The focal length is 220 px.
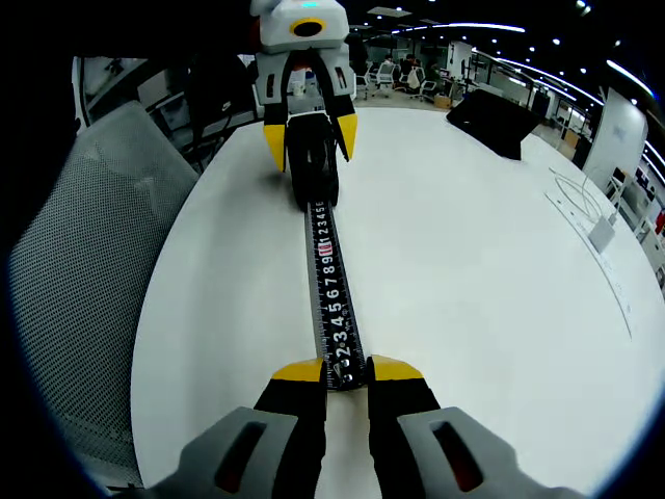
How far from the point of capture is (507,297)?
0.144 meters

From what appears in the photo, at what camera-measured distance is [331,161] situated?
185mm

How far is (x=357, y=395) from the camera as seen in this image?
0.112 metres

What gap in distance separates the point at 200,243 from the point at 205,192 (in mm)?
112

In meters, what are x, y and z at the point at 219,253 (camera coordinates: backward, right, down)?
(-0.187, -0.115, -0.002)

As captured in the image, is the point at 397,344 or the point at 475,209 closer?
the point at 397,344

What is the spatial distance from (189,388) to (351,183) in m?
0.256

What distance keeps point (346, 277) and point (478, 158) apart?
0.342m

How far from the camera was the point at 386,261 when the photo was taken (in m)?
0.173

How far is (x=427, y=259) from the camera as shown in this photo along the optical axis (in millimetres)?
173

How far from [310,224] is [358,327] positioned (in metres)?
0.098

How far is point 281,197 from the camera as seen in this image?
236mm

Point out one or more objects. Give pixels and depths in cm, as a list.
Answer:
- numbered metal blade (330, 270): 15.8 cm

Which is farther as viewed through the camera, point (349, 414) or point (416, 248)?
point (416, 248)

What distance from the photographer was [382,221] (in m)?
0.203

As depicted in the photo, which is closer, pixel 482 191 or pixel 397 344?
pixel 397 344

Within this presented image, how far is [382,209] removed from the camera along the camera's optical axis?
0.215 m

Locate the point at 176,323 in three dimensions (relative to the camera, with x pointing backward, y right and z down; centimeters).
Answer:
(-13.9, -13.8, 5.7)
